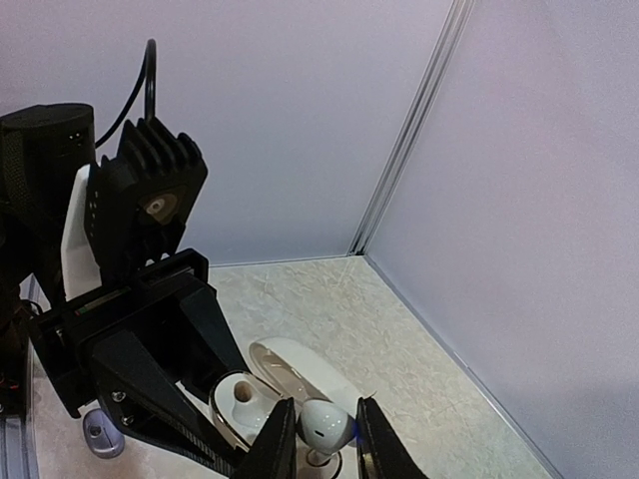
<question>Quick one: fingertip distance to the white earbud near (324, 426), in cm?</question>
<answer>0.5 centimetres</answer>
